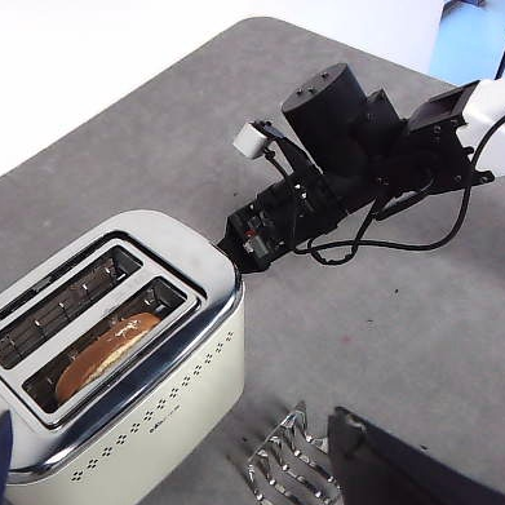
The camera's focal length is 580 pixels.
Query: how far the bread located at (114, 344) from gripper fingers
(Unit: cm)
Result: 31.2
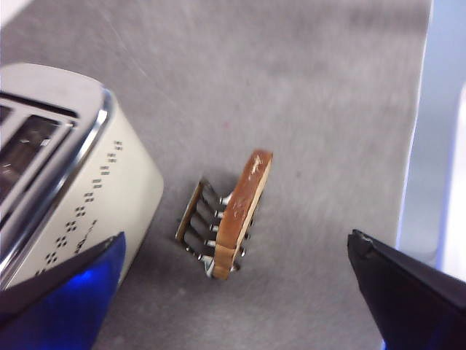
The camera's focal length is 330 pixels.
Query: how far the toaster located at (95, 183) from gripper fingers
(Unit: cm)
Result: 19.7
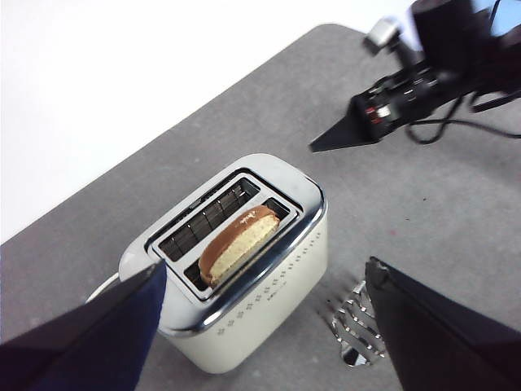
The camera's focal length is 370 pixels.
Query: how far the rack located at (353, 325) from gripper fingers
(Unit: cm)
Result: 44.2
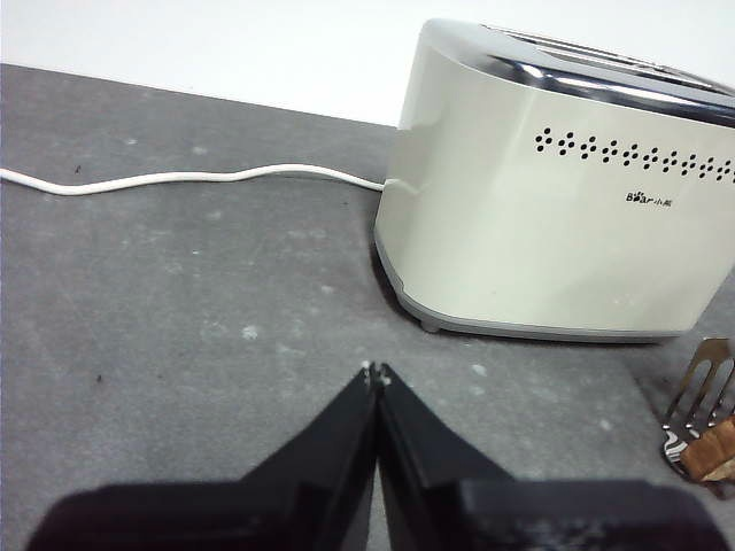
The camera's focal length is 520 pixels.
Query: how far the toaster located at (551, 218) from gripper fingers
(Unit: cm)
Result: 20.9
